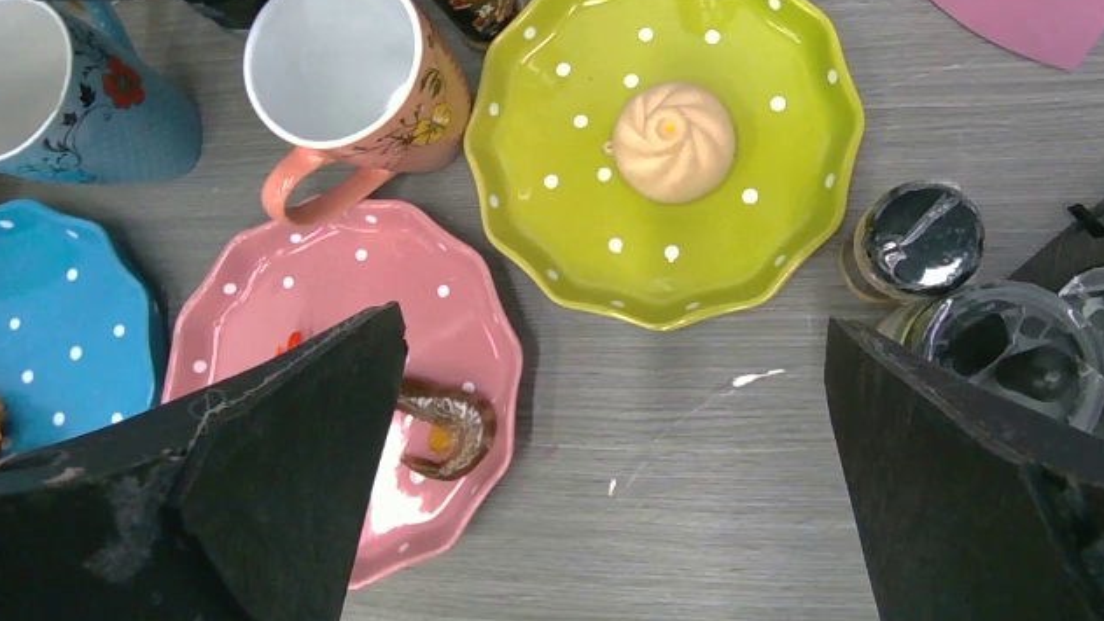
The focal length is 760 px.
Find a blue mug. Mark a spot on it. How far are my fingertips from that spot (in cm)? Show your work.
Where the fingertips would meet: at (609, 331), depth ≈ 14.9 cm
Blue mug: at (67, 125), depth ≈ 34.2 cm
Ahead = object depth - fingertip depth = 34.2 - 14.9 = 19.3 cm
Right of the fingertips ≈ -25.1 cm
Down from the fingertips ≈ -7.2 cm
Total distance = √(ahead² + right² + down²) = √(19.3² + (-25.1)² + (-7.2)²) = 32.5 cm
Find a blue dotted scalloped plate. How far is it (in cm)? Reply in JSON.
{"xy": [20, 320], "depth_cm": 43.3}
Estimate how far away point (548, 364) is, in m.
0.389
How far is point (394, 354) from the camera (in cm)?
14.6
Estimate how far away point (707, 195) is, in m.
0.380
